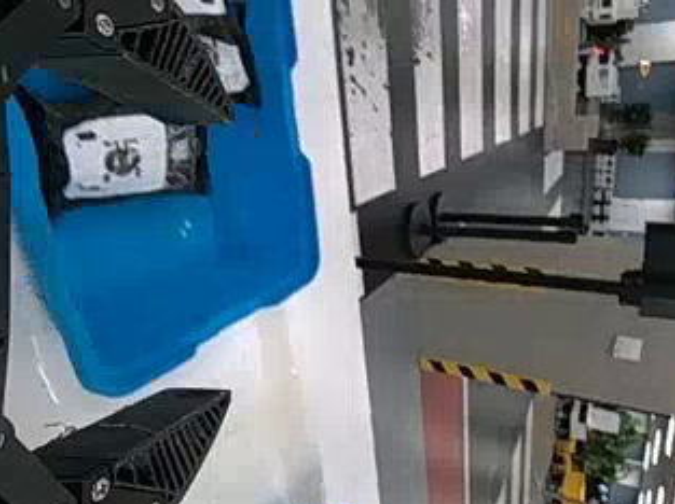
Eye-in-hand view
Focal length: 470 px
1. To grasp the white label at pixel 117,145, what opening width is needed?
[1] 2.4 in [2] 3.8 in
[1] 2.4 in
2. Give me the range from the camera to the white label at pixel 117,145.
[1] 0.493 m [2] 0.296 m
[2] 0.296 m
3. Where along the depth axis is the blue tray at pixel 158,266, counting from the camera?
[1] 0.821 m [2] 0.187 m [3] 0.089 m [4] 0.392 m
[4] 0.392 m
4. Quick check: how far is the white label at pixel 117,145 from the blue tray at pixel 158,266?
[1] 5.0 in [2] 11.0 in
[1] 5.0 in
